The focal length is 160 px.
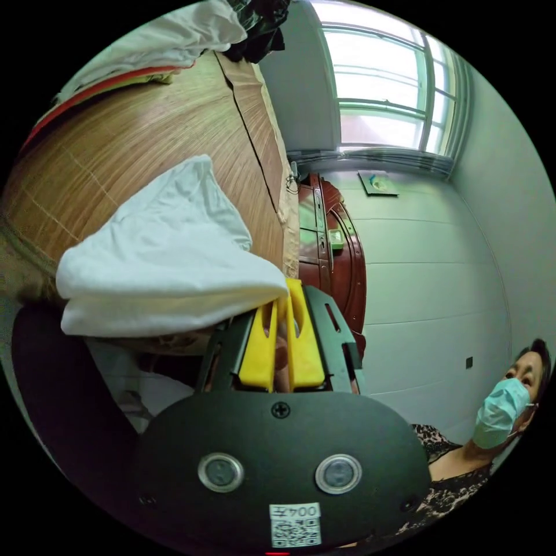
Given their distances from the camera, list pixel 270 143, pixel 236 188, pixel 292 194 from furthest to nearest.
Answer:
pixel 292 194, pixel 270 143, pixel 236 188

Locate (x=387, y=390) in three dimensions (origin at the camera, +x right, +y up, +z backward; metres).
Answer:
(1.171, -1.171, -1.317)

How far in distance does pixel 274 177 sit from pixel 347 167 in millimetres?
2347

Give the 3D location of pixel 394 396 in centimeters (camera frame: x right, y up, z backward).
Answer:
(124.9, -124.9, -126.3)

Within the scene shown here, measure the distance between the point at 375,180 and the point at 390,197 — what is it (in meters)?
0.505

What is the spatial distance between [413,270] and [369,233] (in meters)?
0.813

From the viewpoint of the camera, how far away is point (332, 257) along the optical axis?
1942mm

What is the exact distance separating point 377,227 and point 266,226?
1.901m

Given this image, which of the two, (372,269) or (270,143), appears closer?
(270,143)

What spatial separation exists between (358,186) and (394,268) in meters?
1.704

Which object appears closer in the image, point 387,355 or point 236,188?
point 236,188

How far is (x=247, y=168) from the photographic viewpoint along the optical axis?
72.1cm

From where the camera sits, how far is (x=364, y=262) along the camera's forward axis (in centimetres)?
184.3

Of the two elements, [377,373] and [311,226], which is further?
[311,226]

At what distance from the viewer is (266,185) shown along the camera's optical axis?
103.9cm

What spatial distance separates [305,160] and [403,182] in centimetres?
200.3

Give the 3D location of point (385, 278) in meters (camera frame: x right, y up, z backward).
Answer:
(1.313, 0.046, -1.799)

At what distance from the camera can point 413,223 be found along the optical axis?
1.970m

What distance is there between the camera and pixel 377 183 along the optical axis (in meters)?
2.383

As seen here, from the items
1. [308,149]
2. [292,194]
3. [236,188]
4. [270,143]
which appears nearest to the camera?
[236,188]

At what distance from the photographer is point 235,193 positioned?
61.6 cm

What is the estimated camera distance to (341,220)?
2.143 meters

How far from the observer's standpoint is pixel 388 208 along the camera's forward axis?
2.172 m
